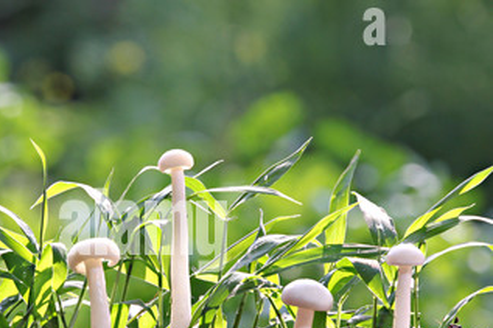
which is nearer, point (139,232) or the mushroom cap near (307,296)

mushroom cap near (307,296)

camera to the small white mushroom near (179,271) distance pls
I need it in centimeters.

48.9

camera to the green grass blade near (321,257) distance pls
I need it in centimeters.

48.8

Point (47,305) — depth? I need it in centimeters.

51.9

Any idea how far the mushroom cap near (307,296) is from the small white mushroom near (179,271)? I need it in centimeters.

5.9

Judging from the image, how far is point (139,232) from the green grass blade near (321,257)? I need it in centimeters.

8.2

